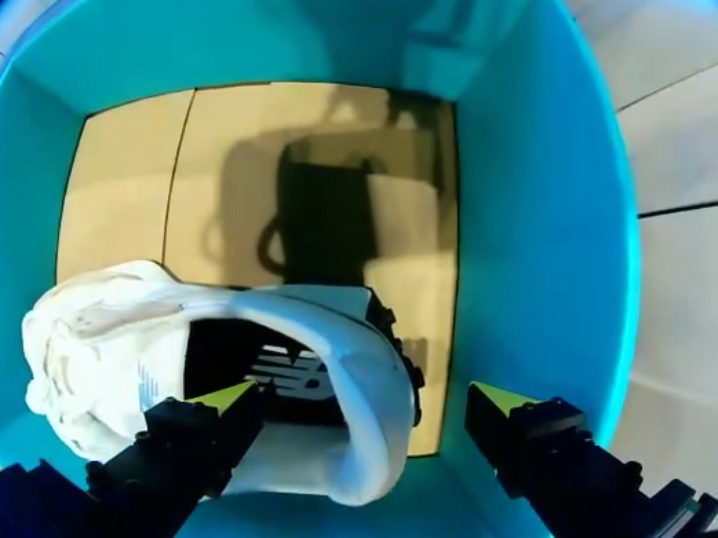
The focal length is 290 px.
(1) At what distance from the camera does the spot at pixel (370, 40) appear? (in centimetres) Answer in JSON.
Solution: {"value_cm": 14.2}
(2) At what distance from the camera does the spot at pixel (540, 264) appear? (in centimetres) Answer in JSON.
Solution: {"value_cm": 11.1}
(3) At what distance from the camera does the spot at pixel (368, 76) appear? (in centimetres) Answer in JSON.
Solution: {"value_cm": 18.2}
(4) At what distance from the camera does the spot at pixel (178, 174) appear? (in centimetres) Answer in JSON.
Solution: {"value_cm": 18.0}
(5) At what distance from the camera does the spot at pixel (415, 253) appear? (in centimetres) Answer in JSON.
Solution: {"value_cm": 19.5}
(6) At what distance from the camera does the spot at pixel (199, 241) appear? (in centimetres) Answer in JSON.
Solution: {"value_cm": 18.1}
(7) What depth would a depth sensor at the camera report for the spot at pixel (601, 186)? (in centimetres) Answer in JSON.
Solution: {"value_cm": 7.3}
